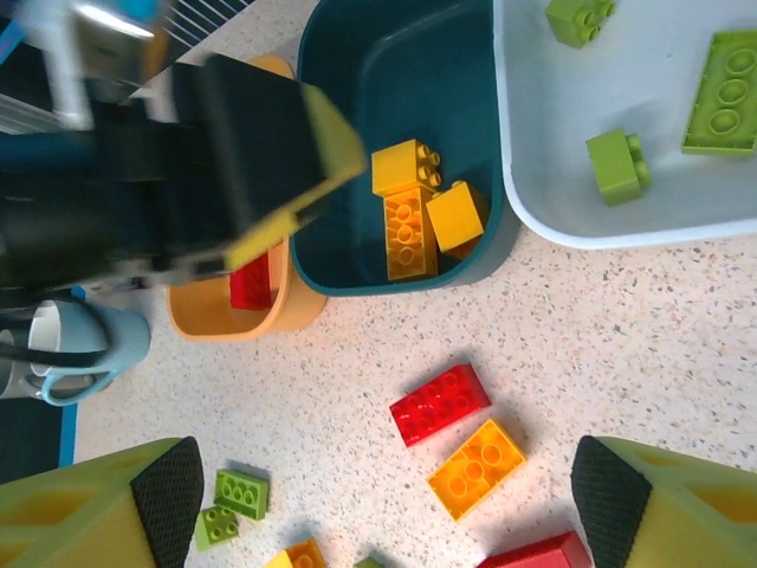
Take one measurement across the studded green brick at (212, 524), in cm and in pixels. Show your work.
Real span ≈ 3.1 cm
Edge pixels: (206, 510), (221, 542)
Span in the image = √((221 - 206)² + (542 - 510)²) = 35 px
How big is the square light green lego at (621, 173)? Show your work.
Real span ≈ 3.9 cm
Edge pixels: (610, 133), (629, 200)
Span in the image = √((629 - 610)² + (200 - 133)²) = 70 px
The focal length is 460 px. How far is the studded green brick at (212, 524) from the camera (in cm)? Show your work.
Depth = focal length · real span / span in the image = 460 · 3.1 / 35 = 40.7 cm
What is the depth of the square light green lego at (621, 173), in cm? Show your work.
Depth = focal length · real span / span in the image = 460 · 3.9 / 70 = 25.6 cm
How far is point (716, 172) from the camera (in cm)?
24.6
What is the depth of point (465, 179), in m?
0.335
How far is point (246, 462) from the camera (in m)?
0.437
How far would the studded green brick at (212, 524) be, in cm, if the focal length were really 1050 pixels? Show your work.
Depth = focal length · real span / span in the image = 1050 · 3.1 / 35 = 93.0 cm
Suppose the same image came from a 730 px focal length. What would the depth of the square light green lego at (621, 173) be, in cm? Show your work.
Depth = focal length · real span / span in the image = 730 · 3.9 / 70 = 40.7 cm
